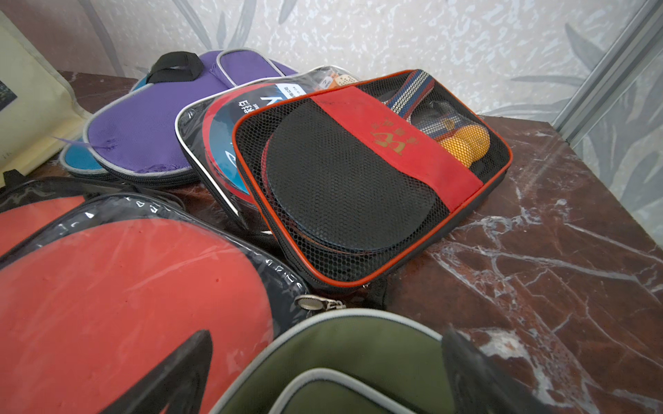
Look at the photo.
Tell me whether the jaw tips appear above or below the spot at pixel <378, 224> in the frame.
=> In the frame, the jaw tips are below the spot at pixel <378, 224>.
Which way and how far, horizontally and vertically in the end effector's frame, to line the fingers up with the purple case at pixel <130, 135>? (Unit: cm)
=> The gripper should go 18.7 centimetres to the left and 4.7 centimetres up.
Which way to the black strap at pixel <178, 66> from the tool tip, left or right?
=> Left, no doubt.
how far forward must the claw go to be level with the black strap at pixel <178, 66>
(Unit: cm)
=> 25.6 centimetres.
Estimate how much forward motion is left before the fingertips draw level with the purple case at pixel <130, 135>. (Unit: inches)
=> 6.4 inches ahead.
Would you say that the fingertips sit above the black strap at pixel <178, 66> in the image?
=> No.
